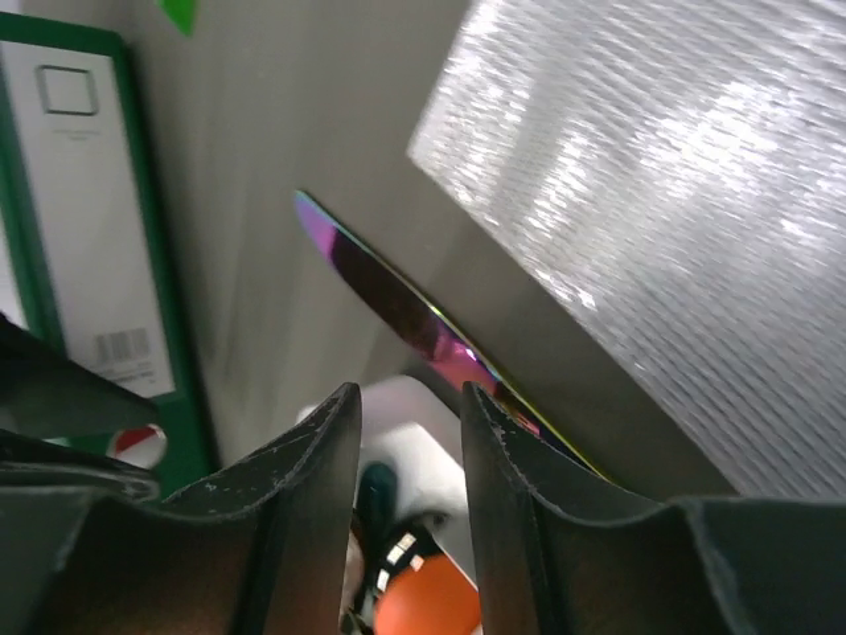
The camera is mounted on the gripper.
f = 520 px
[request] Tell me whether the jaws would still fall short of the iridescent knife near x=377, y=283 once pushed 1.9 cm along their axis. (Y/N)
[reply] Y
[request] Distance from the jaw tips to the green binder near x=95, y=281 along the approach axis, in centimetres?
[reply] Around 11.5 cm
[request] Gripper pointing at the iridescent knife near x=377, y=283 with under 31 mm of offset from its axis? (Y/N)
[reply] Y
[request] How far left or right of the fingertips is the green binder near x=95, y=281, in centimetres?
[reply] 17.3 cm left
